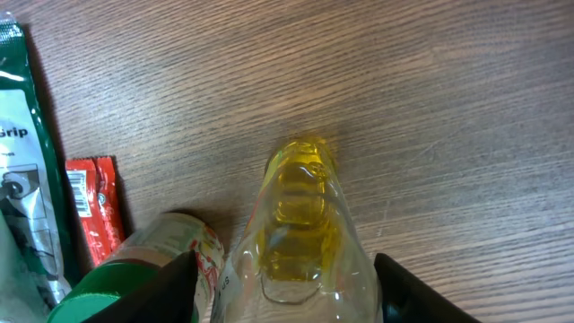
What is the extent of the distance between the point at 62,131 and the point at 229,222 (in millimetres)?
129

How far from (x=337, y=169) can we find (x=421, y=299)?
0.421 ft

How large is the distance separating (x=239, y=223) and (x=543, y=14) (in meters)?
0.219

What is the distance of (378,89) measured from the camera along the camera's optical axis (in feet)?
0.574

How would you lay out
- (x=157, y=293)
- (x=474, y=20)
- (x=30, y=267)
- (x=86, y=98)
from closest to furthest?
(x=157, y=293), (x=474, y=20), (x=86, y=98), (x=30, y=267)

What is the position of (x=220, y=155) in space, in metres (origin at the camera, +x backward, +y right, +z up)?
(-0.193, -0.042, 0.004)

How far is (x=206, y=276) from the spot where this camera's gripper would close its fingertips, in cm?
9.5

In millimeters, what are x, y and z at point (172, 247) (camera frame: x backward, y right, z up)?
(-164, -63, -49)

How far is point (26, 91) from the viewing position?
0.596ft

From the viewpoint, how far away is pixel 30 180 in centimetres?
19.3

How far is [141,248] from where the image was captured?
0.156m

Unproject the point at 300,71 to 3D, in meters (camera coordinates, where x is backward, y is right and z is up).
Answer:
(-0.175, 0.010, 0.054)

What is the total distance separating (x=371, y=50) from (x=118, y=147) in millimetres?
175

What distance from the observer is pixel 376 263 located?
93 millimetres

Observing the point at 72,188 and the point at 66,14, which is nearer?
the point at 66,14

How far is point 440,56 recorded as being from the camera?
0.550 feet

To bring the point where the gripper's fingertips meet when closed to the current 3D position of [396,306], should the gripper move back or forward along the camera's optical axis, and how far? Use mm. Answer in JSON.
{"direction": "back", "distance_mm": 19}

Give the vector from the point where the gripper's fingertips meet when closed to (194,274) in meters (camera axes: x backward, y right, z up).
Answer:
(0.000, -0.029, -0.003)

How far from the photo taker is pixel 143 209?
208mm

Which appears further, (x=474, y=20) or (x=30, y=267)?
(x=30, y=267)

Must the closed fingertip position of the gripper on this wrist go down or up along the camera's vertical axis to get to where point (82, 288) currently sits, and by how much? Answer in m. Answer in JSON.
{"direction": "down", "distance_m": 0.023}

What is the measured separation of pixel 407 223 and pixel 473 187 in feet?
0.155

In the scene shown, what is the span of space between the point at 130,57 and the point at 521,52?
232mm

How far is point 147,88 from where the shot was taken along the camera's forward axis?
18.4 centimetres

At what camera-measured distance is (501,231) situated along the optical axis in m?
0.194

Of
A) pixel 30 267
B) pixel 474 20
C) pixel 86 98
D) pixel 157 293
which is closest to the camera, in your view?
pixel 157 293

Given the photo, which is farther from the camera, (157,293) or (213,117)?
(213,117)
